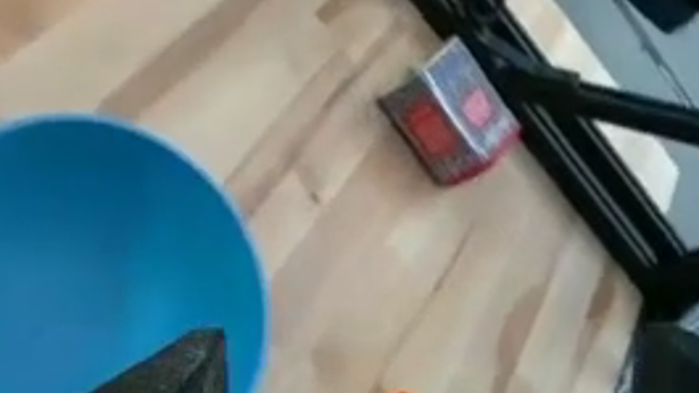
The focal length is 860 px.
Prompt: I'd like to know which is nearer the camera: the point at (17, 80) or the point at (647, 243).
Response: The point at (17, 80)

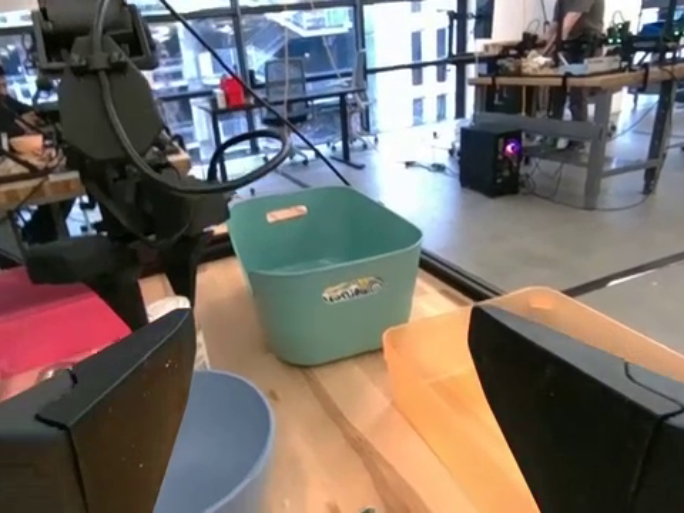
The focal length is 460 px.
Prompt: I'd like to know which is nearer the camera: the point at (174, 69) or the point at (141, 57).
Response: The point at (141, 57)

